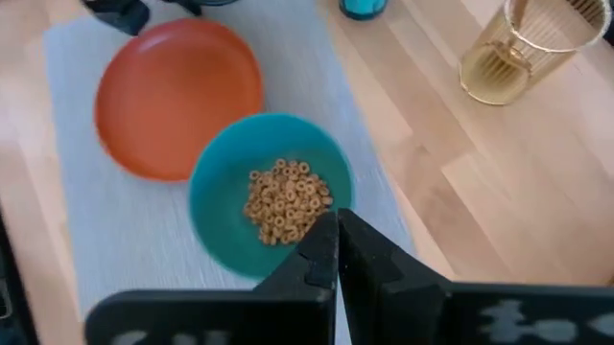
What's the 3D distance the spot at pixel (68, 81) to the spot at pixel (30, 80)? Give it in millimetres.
~59 millimetres
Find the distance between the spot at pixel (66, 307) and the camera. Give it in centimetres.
~34.6 centimetres
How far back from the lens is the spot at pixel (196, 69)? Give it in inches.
~15.0 inches
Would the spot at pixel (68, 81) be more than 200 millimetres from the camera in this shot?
yes
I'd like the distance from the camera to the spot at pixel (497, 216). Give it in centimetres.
~32.1 centimetres
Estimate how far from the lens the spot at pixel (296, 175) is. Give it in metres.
~0.323 metres
